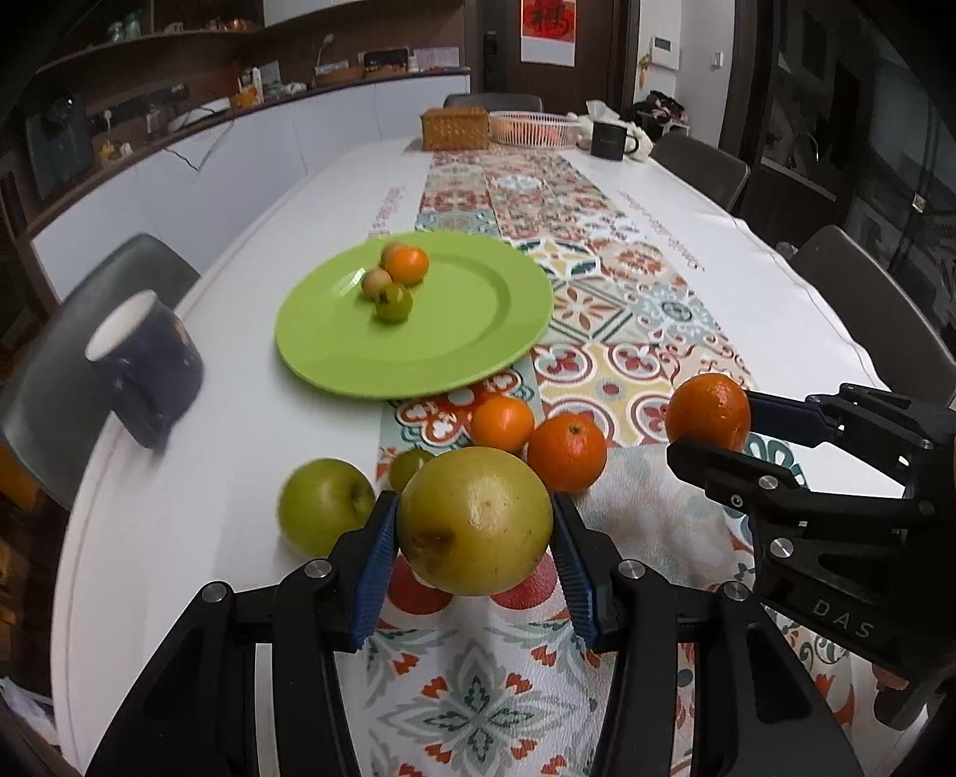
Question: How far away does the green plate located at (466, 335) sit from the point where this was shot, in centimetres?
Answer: Looks like 25.9 cm.

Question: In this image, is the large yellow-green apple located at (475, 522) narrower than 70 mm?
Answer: Yes.

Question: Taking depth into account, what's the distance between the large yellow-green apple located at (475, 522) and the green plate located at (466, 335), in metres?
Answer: Straight line: 0.188 m.

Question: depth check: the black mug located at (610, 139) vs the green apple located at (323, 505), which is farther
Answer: The more distant is the black mug.

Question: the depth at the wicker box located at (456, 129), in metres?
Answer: About 0.669 m from the camera.

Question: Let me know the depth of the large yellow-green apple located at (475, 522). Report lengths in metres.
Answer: 0.090 m, roughly.

